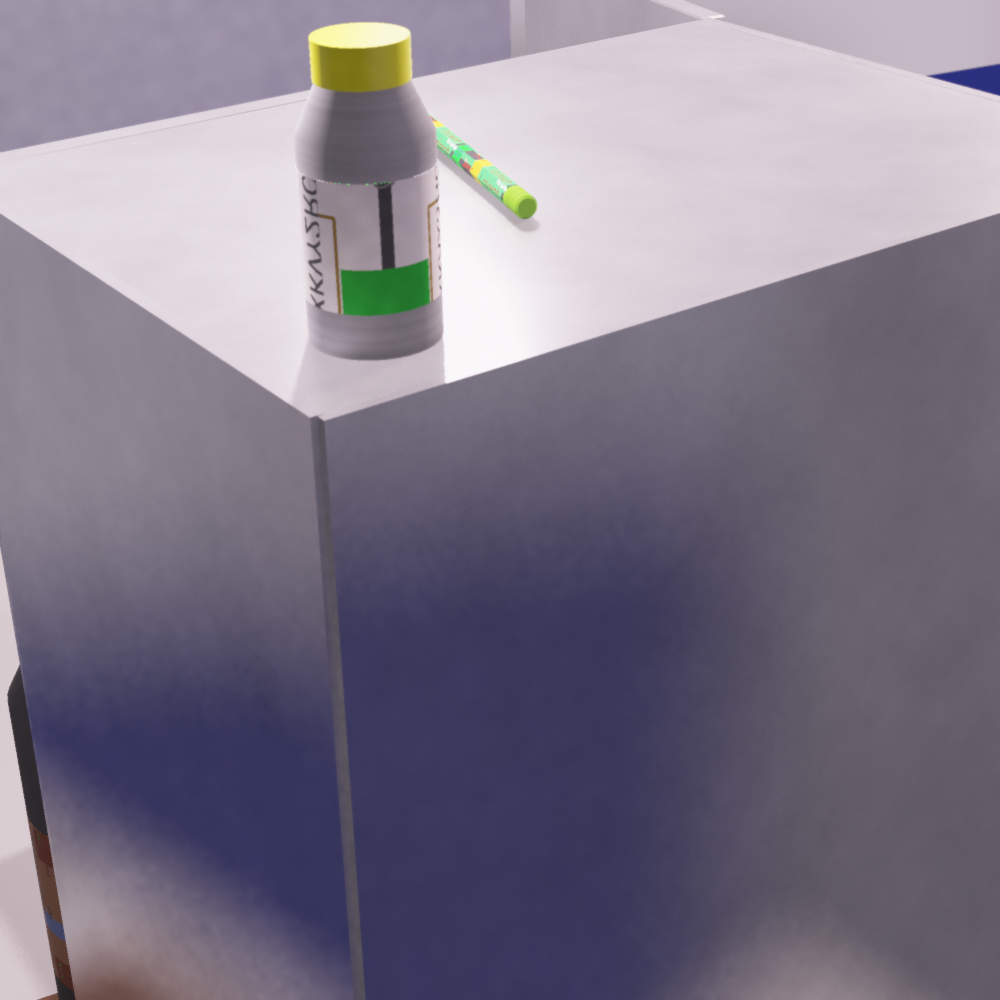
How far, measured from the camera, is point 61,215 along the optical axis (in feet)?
2.319

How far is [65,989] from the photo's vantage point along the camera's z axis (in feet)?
3.673

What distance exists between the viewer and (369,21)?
5034 mm

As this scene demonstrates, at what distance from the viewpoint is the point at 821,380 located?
2.177 feet

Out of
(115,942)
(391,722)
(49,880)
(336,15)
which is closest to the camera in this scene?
(391,722)

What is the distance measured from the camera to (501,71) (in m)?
0.878

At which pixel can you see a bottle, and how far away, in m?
[368, 198], 0.554 m

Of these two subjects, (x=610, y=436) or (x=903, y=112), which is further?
(x=903, y=112)

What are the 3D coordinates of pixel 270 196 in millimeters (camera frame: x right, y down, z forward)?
(-89, -117, 722)

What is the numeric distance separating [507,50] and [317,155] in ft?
17.494

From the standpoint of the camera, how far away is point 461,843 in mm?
642

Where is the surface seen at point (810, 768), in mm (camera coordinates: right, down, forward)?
(125, 108, 748)

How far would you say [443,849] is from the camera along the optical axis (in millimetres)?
638

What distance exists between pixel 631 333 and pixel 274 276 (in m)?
0.131

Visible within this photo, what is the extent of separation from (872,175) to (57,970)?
69.9 centimetres

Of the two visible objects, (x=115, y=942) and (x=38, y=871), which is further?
(x=38, y=871)

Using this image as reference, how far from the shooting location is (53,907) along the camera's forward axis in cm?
108.8

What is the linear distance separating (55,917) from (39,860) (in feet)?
0.125
